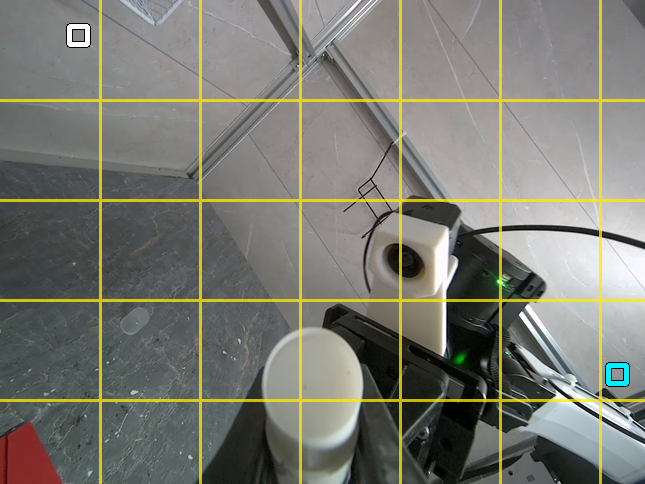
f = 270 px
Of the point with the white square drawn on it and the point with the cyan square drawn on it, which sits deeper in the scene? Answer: The point with the cyan square drawn on it.
